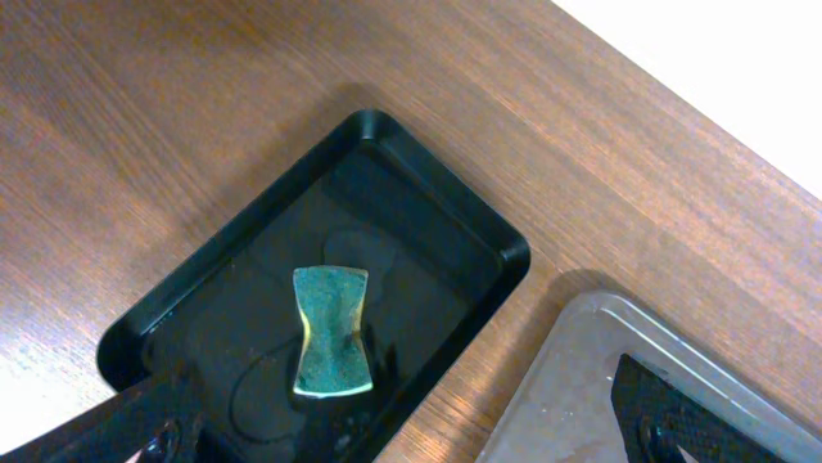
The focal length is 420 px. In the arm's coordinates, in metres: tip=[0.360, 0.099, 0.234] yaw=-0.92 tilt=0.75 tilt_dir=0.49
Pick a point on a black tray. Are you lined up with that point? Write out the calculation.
Black tray: pixel (369, 207)
Spot straight below the gripper: (365, 361)
Error right in the picture ≈ -0.001 m
Error up in the picture ≈ 0.126 m
Picture right, in the arm's axes = (cos(yaw), sin(yaw)) = (cos(-0.92), sin(-0.92)) = (0.606, -0.796)
Picture up, in the arm's axes = (-sin(yaw), cos(yaw)) = (0.796, 0.606)
Move = error right × picture right + error up × picture up = -0.001 × (0.606, -0.796) + 0.126 × (0.796, 0.606) = (0.100, 0.077) m
Target = tip + move = (0.360, 0.099) + (0.100, 0.077) = (0.460, 0.176) m
Distance to move = √(0.100² + 0.077²) = 0.126 m
Lined up (within 0.02 m)? 0.126 ≥ 0.02, so no
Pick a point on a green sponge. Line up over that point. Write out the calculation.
Green sponge: pixel (329, 287)
Spot straight below the gripper: (365, 361)
Error right in the picture ≈ -0.028 m
Error up in the picture ≈ 0.052 m
Picture right, in the arm's axes = (cos(yaw), sin(yaw)) = (cos(-0.92), sin(-0.92)) = (0.606, -0.796)
Picture up, in the arm's axes = (-sin(yaw), cos(yaw)) = (0.796, 0.606)
Move = error right × picture right + error up × picture up = -0.028 × (0.606, -0.796) + 0.052 × (0.796, 0.606) = (0.024, 0.054) m
Target = tip + move = (0.360, 0.099) + (0.024, 0.054) = (0.384, 0.153) m
Distance to move = √(0.024² + 0.054²) = 0.059 m
Lined up before the move (within 0.02 m)? 0.059 ≥ 0.02, so no
